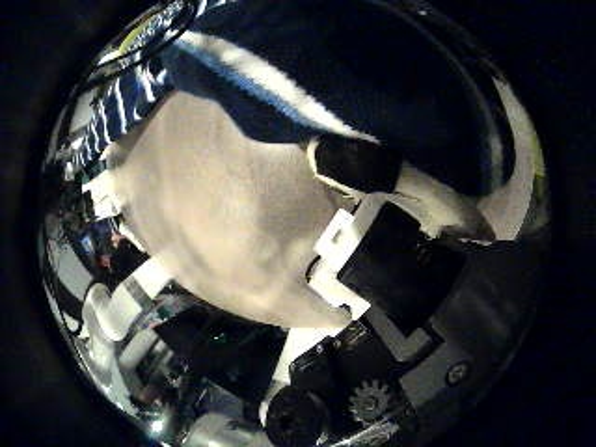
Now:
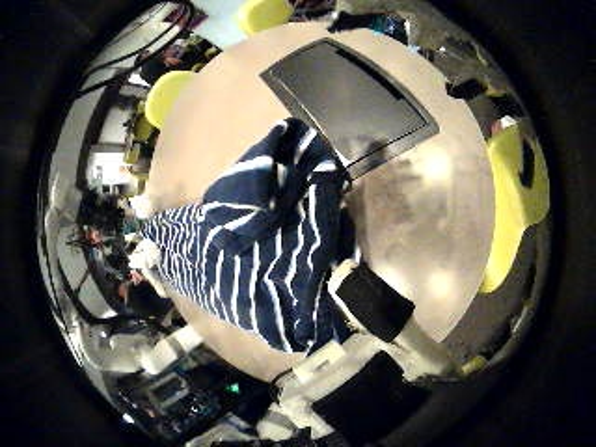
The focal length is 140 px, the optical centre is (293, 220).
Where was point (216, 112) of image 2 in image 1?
out of view
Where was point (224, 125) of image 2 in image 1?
out of view
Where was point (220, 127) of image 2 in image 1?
out of view
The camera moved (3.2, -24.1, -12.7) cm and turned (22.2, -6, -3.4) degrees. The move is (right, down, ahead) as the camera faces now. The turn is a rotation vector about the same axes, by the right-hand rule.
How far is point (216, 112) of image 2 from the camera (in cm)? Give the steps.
In image 1: out of view, so can't triangulate
Depth ≈ 19.8 cm
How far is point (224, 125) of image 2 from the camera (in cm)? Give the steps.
In image 1: out of view, so can't triangulate
Depth ≈ 19.0 cm
